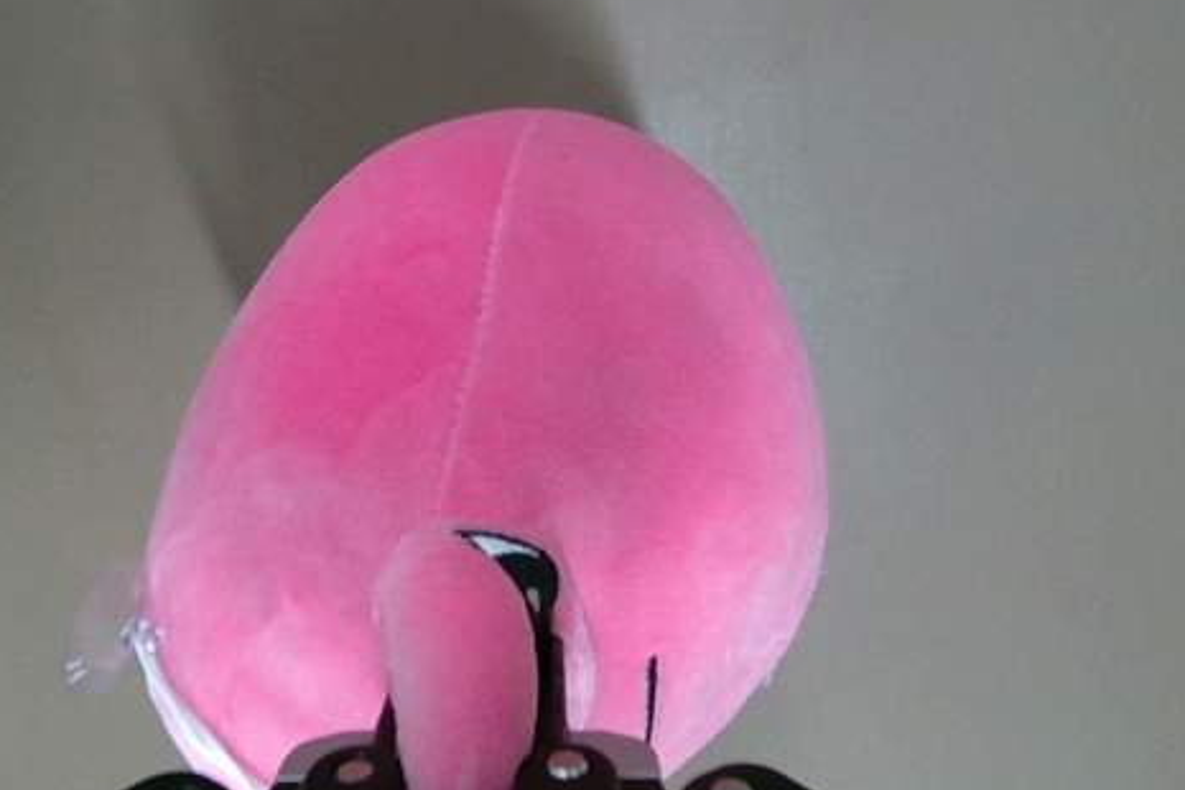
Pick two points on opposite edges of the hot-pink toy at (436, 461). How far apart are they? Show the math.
Real size ≈ 12.5 cm
Edges: (243, 309), (740, 702)
Apparent size = √((740 - 243)² + (702 - 309)²) = 634 px
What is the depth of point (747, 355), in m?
0.198
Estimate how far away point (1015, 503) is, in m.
0.406
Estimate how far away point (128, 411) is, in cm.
40.8
